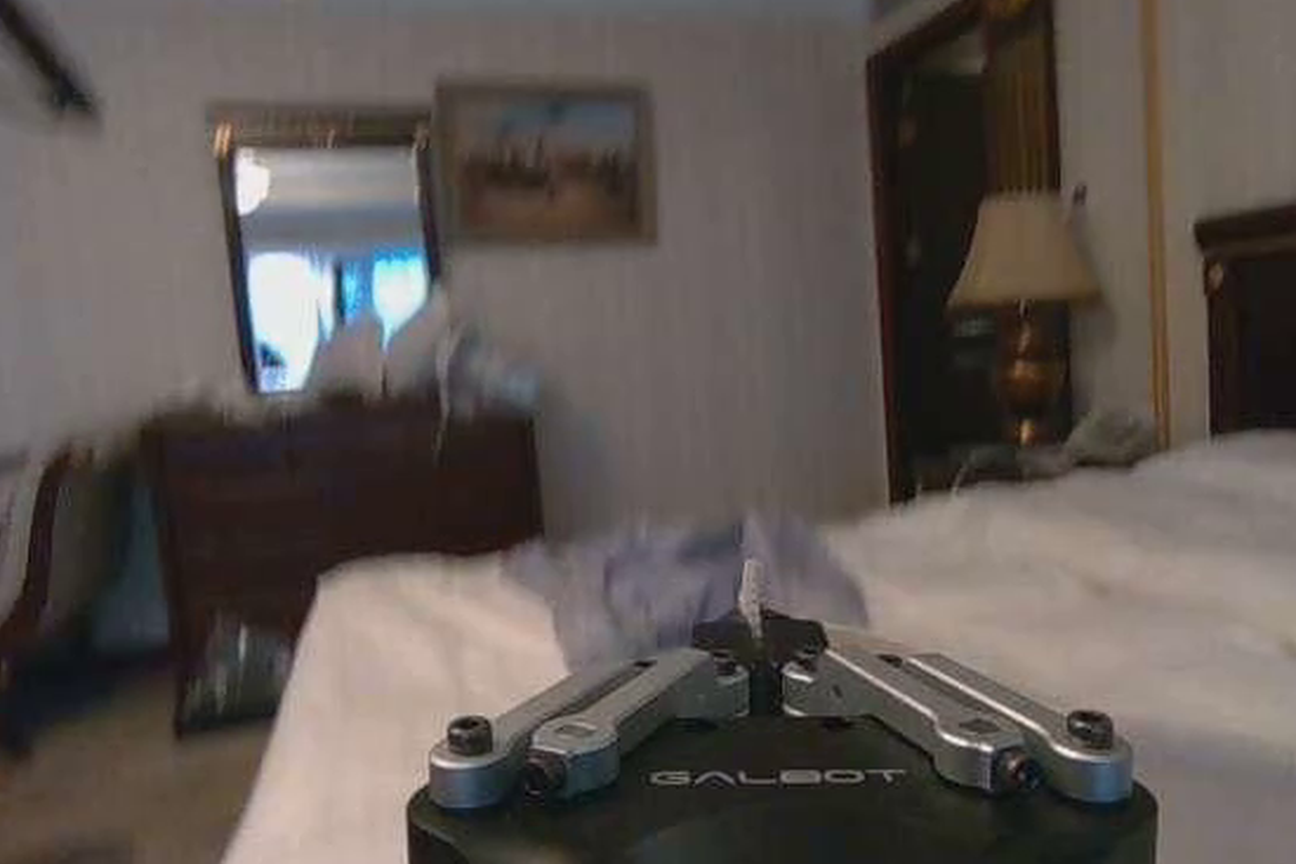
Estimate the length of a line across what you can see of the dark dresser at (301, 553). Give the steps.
True size ≈ 114.1 cm
Edges: (163, 571), (540, 524)
Size in pixels = √((540 - 163)² + (571 - 524)²) = 380 px
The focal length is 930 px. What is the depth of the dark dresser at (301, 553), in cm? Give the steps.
Distance = focal length × true size / size in pixels = 930 × 114.1 / 380 = 279.2 cm
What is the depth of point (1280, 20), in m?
2.111
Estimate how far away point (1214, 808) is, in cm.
69.7
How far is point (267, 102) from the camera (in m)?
3.233
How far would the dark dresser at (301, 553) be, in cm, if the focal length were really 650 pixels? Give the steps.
Distance = focal length × true size / size in pixels = 650 × 114.1 / 380 = 195.2 cm
